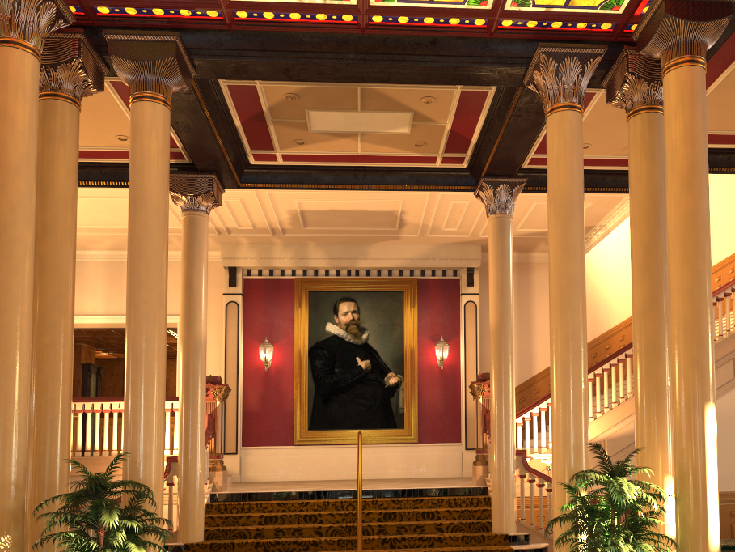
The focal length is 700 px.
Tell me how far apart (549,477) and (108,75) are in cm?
718

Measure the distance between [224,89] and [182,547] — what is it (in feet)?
18.5

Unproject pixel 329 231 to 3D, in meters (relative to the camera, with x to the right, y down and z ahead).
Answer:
(-0.74, -0.81, 13.98)

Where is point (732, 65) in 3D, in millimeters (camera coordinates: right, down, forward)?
(3919, -2260, 7880)

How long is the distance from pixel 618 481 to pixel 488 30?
4.54 meters

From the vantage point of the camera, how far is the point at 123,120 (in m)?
9.36

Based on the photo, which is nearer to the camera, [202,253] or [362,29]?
[362,29]

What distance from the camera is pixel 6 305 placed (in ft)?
18.7

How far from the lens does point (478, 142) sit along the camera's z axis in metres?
9.76

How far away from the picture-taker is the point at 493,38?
24.3ft

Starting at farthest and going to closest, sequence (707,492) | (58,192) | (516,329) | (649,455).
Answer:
(516,329), (58,192), (649,455), (707,492)

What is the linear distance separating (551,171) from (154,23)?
4.02 m

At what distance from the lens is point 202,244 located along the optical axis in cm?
1004

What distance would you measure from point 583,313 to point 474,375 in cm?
797

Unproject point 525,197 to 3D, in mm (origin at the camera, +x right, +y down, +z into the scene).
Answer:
(2657, -1299, 12145)

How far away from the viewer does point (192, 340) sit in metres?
9.66

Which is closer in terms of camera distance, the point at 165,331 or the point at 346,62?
the point at 165,331

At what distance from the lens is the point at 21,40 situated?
6.22 m

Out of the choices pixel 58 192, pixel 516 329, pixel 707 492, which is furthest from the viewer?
pixel 516 329

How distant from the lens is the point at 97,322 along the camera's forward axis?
1490 cm

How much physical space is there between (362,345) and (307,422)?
1.95 metres

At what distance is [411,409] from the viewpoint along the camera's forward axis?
14.2 m
